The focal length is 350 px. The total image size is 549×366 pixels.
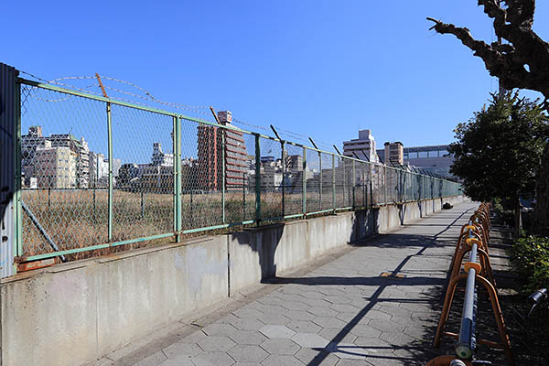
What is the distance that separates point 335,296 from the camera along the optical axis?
17.5 feet

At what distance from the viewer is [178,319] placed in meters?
4.20

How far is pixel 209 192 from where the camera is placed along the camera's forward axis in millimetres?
5172

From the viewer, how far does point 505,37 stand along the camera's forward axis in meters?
7.86

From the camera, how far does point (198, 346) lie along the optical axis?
355 centimetres

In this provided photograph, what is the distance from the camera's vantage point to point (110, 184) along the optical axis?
3693 millimetres

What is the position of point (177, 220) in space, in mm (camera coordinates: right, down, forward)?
(-1277, 486, 4531)

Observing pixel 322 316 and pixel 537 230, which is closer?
pixel 322 316

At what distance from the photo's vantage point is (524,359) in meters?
3.29

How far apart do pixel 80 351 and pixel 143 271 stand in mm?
930

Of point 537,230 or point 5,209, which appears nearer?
point 5,209

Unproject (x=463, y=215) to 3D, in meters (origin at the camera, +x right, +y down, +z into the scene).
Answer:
(12.56, 2.16, 22.98)

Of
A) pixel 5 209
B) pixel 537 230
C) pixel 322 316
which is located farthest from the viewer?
pixel 537 230

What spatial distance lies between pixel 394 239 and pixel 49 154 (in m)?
10.9

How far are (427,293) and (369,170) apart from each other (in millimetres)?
8333

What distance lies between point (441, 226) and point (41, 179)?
16.5 m

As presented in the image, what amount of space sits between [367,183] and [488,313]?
8593 mm

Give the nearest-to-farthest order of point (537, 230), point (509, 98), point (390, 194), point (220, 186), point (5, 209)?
point (5, 209)
point (220, 186)
point (537, 230)
point (509, 98)
point (390, 194)

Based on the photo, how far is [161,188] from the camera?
433 cm

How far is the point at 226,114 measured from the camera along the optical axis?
19.0 ft

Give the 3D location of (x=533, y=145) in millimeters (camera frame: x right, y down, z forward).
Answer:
(7606, -1113, 10141)

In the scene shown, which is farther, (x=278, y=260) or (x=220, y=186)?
(x=278, y=260)

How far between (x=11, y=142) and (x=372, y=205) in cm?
1227
